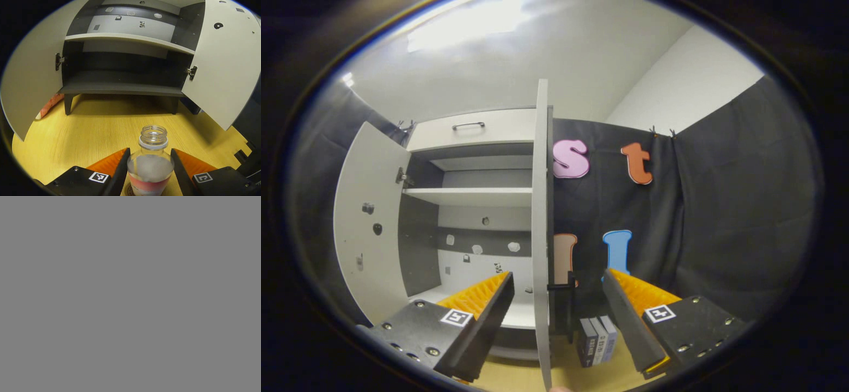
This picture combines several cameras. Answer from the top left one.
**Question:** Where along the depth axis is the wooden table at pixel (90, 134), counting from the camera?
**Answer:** Around 26.8 cm.

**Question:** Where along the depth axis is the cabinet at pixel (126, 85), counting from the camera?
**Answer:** Around 32.9 cm.

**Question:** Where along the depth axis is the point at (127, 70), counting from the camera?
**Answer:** Around 51.7 cm.

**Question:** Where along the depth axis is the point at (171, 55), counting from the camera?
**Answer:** Around 45.6 cm.

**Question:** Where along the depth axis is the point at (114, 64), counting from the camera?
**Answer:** Around 50.5 cm.

